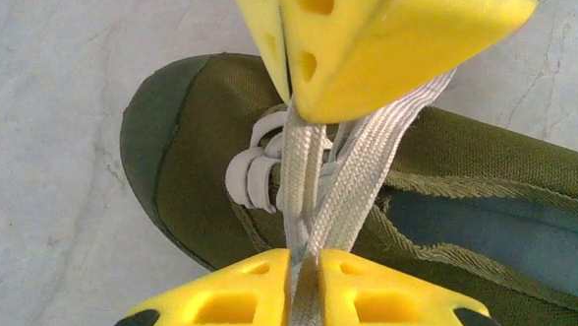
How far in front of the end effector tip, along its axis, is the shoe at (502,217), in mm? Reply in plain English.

Along where the gripper points, the separation between its tips and the shoe at (502,217) is 28 mm.

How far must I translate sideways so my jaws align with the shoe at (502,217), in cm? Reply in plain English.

The left-right offset of the shoe at (502,217) with respect to the end effector is 6.3 cm right.

